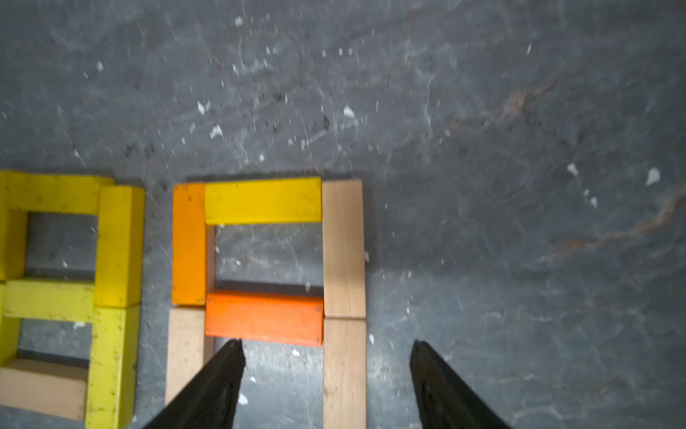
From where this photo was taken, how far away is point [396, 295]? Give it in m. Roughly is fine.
0.18 meters
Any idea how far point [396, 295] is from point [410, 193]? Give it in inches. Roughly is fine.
3 inches
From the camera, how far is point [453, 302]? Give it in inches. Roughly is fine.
7 inches
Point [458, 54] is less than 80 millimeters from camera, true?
no
